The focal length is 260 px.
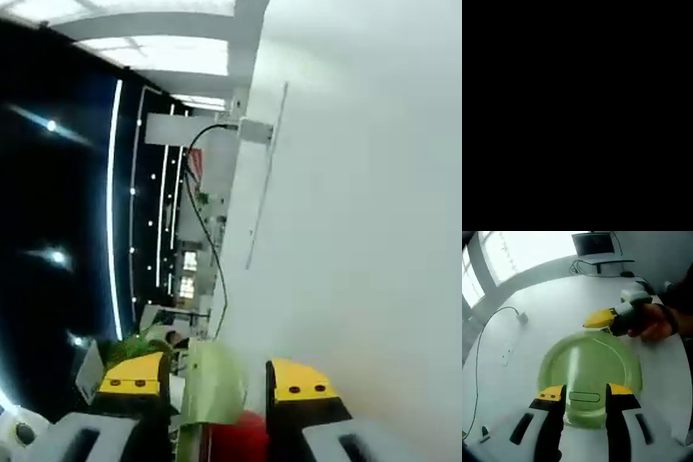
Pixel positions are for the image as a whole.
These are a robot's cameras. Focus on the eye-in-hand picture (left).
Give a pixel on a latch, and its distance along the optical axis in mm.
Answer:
[212, 386], 98 mm

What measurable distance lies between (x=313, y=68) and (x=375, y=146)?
14.5 cm

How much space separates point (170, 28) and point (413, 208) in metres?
2.81

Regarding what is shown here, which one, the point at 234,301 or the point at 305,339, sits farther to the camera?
the point at 234,301

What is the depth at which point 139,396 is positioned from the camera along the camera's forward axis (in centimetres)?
6.6

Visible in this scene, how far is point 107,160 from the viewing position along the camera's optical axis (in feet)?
12.91

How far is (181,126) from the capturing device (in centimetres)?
516.7

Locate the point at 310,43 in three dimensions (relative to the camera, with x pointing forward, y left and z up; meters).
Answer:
(0.207, -0.084, 0.199)

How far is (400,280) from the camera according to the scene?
8.0 centimetres

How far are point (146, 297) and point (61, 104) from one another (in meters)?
4.48

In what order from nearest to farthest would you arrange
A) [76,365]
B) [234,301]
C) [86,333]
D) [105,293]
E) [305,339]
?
1. [305,339]
2. [234,301]
3. [76,365]
4. [86,333]
5. [105,293]

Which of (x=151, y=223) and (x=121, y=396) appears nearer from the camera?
(x=121, y=396)

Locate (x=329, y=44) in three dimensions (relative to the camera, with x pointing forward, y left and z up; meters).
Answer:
(0.159, -0.082, 0.156)

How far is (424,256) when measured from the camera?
0.07 metres

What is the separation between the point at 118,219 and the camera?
463.1 cm

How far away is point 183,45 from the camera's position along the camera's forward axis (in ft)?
8.01

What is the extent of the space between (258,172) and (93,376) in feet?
14.45

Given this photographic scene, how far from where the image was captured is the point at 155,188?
5.71m
